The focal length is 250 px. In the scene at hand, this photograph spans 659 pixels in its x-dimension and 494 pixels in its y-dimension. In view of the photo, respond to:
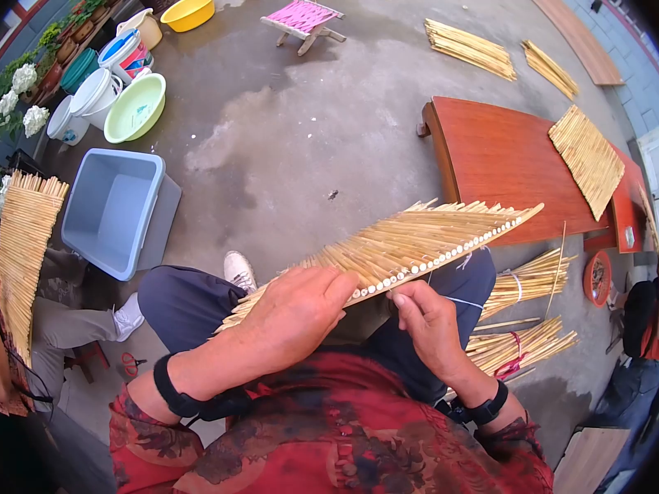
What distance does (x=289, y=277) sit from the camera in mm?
242

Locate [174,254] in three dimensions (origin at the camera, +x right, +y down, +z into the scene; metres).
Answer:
(-0.532, 0.028, 0.757)

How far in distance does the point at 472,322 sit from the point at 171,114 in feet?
4.009

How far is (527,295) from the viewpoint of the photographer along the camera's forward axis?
0.650m

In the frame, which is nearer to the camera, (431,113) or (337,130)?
(431,113)

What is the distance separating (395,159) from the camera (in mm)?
792

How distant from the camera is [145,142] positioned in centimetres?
79.6

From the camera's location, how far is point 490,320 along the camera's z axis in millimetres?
733

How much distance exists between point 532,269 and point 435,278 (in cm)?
61.8

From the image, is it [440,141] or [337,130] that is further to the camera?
[337,130]

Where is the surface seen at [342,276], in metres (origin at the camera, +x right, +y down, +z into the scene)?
(0.012, 0.028, 0.236)

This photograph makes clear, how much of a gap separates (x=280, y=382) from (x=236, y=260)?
0.471 metres

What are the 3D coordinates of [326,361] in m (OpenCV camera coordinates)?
(-0.003, 0.169, 0.346)

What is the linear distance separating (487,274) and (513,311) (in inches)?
24.27

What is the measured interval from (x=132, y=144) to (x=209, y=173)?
0.492 metres

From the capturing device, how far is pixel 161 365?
0.652 ft

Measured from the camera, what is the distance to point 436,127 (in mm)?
626

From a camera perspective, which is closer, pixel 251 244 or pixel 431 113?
pixel 431 113

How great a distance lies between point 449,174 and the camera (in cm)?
62.0

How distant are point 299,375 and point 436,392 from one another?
0.241 metres

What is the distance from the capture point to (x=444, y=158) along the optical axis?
2.043ft
